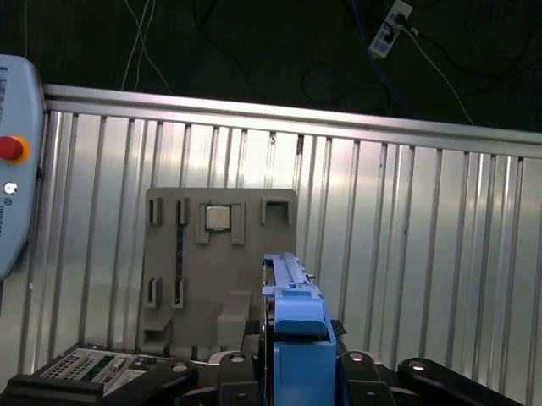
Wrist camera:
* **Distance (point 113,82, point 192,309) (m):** 1.174
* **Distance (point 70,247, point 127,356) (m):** 0.171
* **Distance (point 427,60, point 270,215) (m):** 1.229
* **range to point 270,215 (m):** 0.463
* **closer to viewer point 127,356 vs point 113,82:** point 127,356
